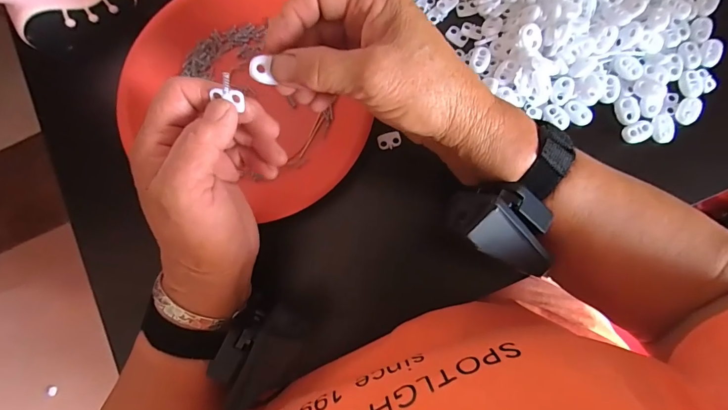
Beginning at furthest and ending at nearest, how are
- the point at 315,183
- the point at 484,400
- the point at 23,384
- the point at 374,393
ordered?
the point at 23,384 > the point at 315,183 > the point at 374,393 > the point at 484,400

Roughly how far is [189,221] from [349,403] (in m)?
0.123

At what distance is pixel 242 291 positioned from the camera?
243mm

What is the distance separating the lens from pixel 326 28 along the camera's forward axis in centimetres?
23.2

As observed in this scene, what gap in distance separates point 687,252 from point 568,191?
77 millimetres

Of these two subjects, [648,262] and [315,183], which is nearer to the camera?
[648,262]

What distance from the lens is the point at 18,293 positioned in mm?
1142

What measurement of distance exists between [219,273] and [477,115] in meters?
0.164

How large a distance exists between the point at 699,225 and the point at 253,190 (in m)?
0.296

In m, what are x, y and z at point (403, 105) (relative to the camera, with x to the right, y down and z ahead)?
(0.021, -0.052, 0.205)

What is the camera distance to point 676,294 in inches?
9.18

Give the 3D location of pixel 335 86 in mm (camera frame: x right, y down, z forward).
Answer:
(-15, -62, 206)

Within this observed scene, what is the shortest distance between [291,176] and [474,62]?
0.173m

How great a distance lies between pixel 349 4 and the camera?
0.209 m

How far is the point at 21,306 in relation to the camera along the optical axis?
1149mm

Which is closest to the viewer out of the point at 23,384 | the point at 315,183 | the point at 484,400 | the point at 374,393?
the point at 484,400

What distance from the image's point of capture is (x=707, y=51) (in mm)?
308

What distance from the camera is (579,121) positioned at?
308 millimetres

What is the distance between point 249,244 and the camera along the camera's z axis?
0.239 meters

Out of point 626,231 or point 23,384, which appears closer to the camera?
point 626,231

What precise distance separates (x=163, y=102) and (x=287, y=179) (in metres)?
0.122

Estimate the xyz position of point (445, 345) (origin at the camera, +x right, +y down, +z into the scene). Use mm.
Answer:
(46, 79, 220)

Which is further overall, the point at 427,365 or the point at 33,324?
the point at 33,324
